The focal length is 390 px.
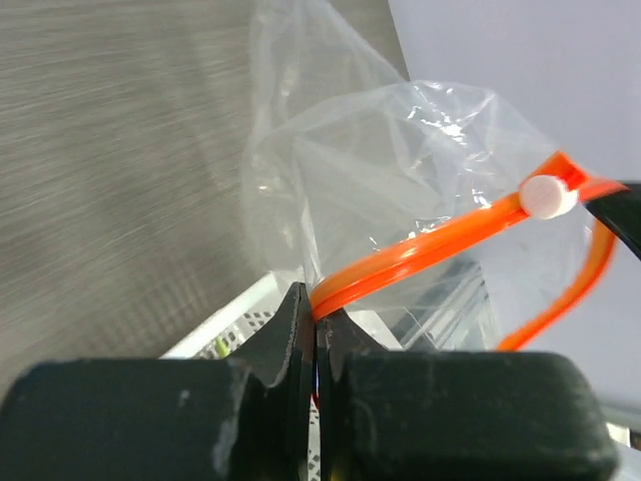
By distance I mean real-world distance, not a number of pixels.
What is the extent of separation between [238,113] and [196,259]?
16.1 centimetres

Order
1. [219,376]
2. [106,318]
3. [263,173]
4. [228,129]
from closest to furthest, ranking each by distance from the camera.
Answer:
[219,376] → [106,318] → [228,129] → [263,173]

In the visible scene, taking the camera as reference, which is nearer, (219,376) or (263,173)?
(219,376)

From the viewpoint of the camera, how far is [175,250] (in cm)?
37.0

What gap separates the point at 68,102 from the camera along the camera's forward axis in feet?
1.030

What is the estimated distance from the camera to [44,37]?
304mm

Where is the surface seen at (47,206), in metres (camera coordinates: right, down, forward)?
(-0.213, -0.028, 0.303)

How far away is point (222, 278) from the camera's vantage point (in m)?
0.402

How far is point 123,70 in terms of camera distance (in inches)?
13.46

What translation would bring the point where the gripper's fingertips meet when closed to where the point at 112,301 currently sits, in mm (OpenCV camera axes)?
(-174, 31, 183)

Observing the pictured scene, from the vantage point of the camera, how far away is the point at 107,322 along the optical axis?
329mm

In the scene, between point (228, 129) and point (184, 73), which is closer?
point (184, 73)

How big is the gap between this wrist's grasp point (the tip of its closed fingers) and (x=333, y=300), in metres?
0.032

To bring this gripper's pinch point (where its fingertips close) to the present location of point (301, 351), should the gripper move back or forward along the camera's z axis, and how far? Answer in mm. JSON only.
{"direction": "back", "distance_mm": 65}

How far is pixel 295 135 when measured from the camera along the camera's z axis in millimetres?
476

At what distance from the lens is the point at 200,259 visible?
0.386 m

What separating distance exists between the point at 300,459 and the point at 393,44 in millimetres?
640

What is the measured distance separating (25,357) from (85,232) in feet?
0.335

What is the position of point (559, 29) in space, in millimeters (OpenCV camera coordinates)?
(314, -281, 513)

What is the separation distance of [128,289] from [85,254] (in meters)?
0.045

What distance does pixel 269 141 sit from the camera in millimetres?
448

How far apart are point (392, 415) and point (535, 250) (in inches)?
29.07

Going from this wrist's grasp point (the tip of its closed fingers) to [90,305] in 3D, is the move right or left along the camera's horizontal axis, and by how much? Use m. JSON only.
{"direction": "left", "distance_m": 0.187}

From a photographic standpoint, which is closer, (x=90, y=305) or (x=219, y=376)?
(x=219, y=376)

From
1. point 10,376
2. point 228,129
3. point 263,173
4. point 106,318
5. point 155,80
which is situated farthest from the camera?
point 263,173

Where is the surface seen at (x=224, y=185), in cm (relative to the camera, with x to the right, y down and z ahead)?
(-10.0, -5.9, 40.5)

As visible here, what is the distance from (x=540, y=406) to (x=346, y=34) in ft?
1.904
